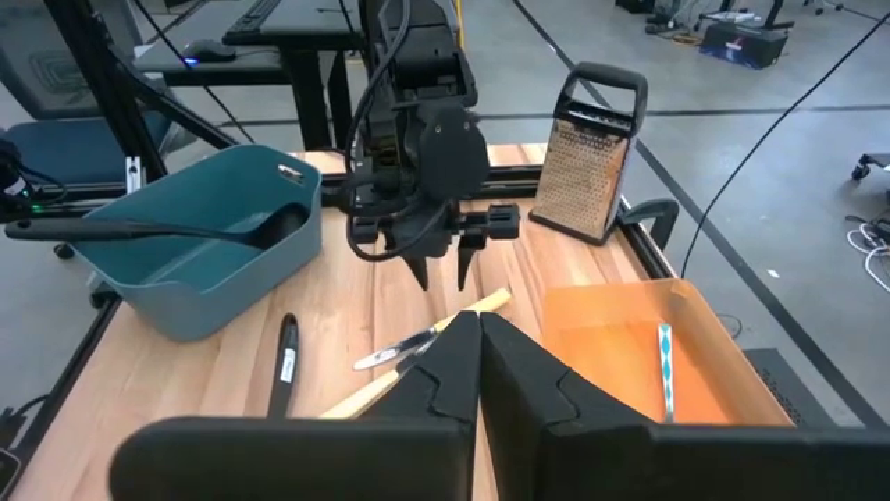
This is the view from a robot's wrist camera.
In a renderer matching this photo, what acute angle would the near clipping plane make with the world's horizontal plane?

47 degrees

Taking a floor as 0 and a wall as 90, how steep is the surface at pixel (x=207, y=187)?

78 degrees

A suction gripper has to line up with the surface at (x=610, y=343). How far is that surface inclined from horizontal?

2 degrees

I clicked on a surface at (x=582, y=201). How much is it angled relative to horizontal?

84 degrees

